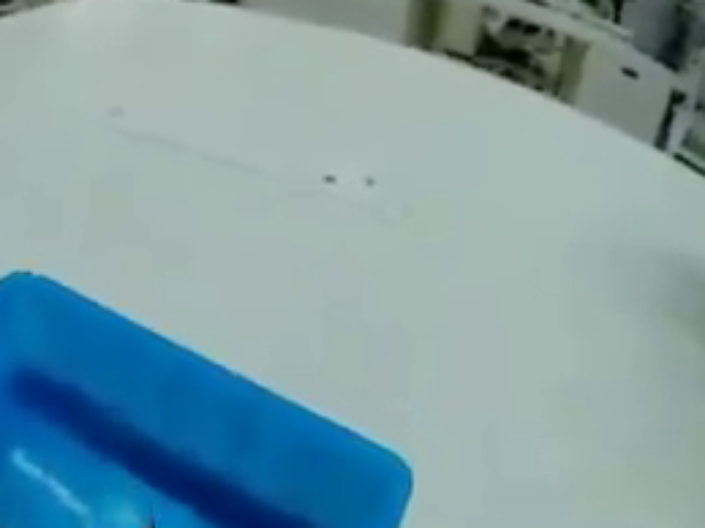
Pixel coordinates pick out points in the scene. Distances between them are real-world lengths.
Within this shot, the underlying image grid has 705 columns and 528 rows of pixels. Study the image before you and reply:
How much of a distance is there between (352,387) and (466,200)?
24.3 centimetres

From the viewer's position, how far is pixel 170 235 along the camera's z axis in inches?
12.94

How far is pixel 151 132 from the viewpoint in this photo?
444 millimetres

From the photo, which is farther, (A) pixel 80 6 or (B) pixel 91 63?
(A) pixel 80 6

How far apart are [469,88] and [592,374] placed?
0.535 meters

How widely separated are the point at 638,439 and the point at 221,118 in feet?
1.343

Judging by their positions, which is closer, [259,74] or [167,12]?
[259,74]

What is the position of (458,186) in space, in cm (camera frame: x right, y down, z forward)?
(9.1, -6.4, 47.7)

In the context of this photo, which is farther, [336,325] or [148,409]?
[336,325]

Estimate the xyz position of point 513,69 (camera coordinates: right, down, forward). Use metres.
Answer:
(1.287, -1.436, 4.079)

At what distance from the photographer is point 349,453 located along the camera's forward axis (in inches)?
6.68

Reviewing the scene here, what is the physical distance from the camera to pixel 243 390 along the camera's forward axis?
0.177m

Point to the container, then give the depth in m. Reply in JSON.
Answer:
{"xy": [96, 504], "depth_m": 0.177}

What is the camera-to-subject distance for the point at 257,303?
11.65 inches

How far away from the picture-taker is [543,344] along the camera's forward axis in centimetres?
33.0

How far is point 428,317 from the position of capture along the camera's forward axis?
32.3 centimetres

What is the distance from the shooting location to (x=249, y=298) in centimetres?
29.7

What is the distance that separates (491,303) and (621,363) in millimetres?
97
